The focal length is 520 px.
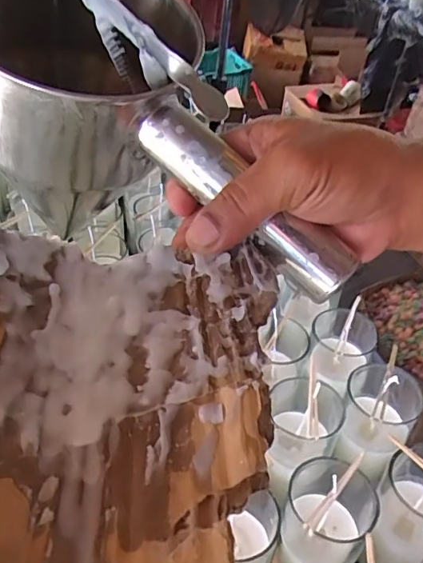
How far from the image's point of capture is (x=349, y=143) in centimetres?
23.4

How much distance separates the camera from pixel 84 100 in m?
0.23

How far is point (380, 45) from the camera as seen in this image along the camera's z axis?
89.71 inches

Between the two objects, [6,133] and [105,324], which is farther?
[6,133]

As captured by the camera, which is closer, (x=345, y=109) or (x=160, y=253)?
(x=160, y=253)

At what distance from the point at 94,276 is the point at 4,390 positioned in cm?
6.8

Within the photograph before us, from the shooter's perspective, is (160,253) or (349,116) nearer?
(160,253)

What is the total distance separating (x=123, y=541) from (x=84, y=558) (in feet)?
0.04

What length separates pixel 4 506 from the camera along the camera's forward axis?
0.470 feet

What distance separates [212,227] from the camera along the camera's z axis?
0.774 ft

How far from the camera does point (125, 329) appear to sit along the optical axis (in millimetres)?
208

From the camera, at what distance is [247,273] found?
9.50 inches

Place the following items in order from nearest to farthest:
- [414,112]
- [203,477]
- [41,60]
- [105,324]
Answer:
1. [203,477]
2. [105,324]
3. [41,60]
4. [414,112]

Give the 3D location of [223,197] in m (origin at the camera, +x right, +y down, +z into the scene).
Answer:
(0.005, -0.038, 0.234)

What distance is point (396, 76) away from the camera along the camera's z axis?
2.31 meters

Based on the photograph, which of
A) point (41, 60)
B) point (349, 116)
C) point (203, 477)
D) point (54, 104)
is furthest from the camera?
point (349, 116)

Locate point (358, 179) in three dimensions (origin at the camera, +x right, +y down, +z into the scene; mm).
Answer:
(65, -45, 230)

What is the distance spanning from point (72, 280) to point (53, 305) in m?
0.02

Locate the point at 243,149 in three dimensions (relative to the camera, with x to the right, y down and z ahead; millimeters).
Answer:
(16, -67, 265)

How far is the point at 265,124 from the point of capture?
263 mm

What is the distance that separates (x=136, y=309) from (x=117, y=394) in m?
0.04

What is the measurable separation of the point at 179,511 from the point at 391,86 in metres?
2.51

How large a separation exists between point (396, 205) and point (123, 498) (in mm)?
176
